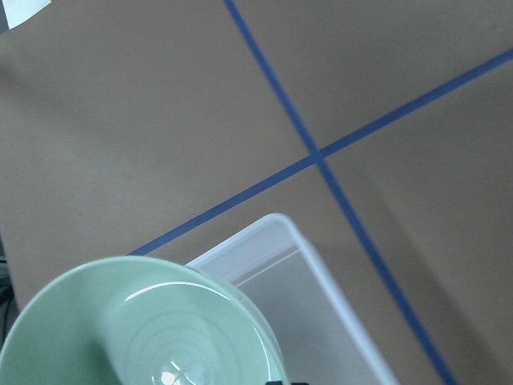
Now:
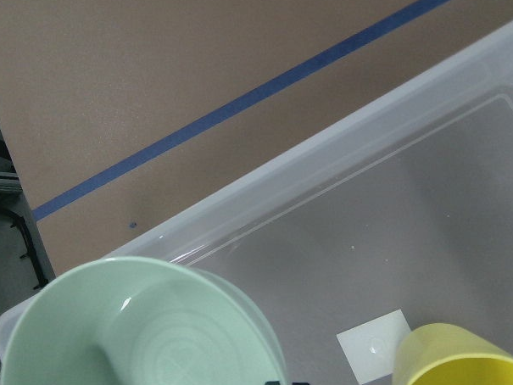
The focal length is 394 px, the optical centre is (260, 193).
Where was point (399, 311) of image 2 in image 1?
out of view
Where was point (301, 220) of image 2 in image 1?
hidden
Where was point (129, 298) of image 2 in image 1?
moved
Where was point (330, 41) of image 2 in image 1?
[175, 226]
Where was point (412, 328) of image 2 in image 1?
out of view
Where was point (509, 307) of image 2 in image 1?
out of view
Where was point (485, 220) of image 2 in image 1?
hidden
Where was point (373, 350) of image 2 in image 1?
out of view
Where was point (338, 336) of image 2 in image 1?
out of view
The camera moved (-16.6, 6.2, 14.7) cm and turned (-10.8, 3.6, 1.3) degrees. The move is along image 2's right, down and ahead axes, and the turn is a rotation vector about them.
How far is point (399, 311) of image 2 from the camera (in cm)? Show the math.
Same point in image 1: out of view, so can't triangulate
Depth: about 25.4 cm
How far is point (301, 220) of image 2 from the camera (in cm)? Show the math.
Same point in image 1: hidden, so can't triangulate
Depth: about 27.0 cm
